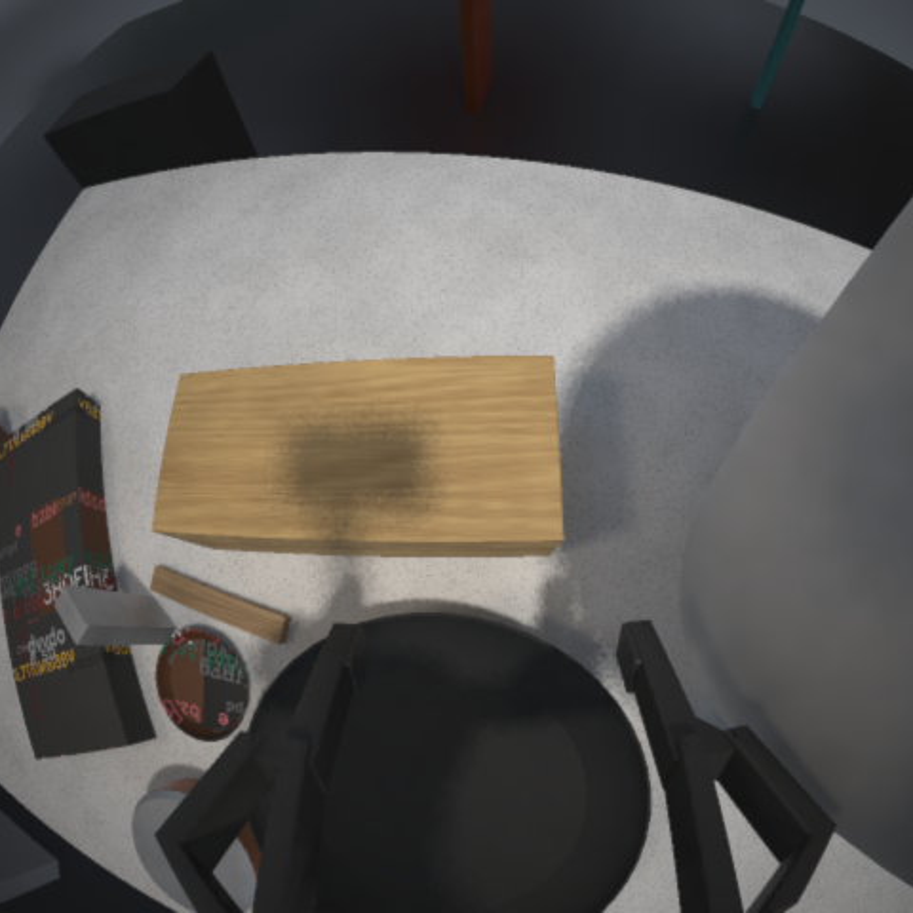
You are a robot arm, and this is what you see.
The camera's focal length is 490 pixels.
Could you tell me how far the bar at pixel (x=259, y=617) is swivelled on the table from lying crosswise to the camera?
14 degrees.
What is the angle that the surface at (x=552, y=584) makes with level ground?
0 degrees.
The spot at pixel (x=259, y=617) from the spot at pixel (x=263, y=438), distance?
10 cm.
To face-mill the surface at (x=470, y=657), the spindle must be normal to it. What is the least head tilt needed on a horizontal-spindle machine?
61 degrees.
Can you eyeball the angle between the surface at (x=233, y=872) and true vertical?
89 degrees.
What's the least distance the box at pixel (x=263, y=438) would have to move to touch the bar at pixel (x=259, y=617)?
2 cm.
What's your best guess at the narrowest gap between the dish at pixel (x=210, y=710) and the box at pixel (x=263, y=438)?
5 cm.
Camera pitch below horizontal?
71 degrees.
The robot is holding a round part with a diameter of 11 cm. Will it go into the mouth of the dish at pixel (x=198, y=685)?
No.
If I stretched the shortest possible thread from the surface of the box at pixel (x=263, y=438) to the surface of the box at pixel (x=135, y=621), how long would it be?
5 cm.
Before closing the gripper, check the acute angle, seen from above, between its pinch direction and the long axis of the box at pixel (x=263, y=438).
0 degrees.
